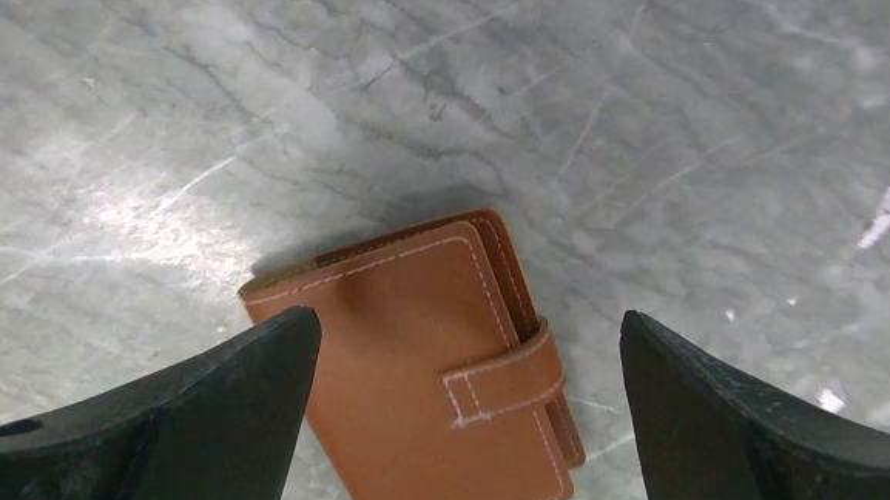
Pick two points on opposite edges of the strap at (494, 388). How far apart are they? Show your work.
True size ≈ 3.5 cm
Edges: (455, 411), (557, 352)
Apparent size = √((557 - 455)² + (411 - 352)²) = 118 px
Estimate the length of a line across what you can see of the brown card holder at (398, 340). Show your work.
True size ≈ 8.0 cm
Edges: (311, 425), (553, 337)
Apparent size = √((553 - 311)² + (425 - 337)²) = 258 px
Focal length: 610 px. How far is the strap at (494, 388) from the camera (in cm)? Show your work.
Distance from the camera = focal length × true size / apparent size = 610 × 3.5 / 118 = 18.1 cm
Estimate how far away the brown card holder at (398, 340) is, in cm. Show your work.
Distance from the camera = focal length × true size / apparent size = 610 × 8.0 / 258 = 18.9 cm
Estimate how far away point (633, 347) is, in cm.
13.5
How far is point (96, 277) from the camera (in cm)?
17.7
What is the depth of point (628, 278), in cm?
20.0
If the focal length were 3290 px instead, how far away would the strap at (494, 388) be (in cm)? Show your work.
Distance from the camera = focal length × true size / apparent size = 3290 × 3.5 / 118 = 97.6 cm
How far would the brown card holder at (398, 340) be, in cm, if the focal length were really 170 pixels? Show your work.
Distance from the camera = focal length × true size / apparent size = 170 × 8.0 / 258 = 5.3 cm
